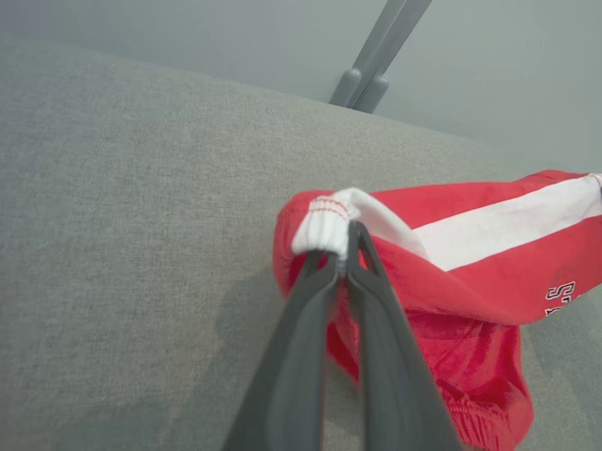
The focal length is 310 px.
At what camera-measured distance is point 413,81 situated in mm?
653

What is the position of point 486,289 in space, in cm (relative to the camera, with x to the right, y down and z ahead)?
(12.0, 4.1, 18.8)

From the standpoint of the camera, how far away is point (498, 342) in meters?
0.229

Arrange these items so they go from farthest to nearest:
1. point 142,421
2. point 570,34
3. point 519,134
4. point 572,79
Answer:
point 519,134 → point 572,79 → point 570,34 → point 142,421

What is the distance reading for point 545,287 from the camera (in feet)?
0.661

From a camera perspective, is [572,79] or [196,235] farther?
[572,79]

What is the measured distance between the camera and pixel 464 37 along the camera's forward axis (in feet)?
1.835

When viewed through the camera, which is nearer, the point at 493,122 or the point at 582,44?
the point at 582,44

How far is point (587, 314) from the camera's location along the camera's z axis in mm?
306

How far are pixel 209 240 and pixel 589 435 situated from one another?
14.15 inches

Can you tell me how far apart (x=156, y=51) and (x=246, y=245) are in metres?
0.500

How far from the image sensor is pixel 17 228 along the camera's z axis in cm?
17.7

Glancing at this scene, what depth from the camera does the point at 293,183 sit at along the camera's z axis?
253mm

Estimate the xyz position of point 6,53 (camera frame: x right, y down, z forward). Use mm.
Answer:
(-225, -132, 238)

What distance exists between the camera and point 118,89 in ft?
0.821

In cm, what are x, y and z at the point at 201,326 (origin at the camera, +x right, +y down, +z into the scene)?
(-5.6, 5.8, 18.2)

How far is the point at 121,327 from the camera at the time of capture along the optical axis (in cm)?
17.1

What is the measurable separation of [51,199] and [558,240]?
34.2 centimetres

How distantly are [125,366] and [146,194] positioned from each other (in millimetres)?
103

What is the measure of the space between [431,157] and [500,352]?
0.720ft

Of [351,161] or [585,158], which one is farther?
[585,158]

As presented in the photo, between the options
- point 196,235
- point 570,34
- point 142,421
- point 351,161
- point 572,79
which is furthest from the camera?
point 572,79

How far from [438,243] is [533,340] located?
6.61 inches
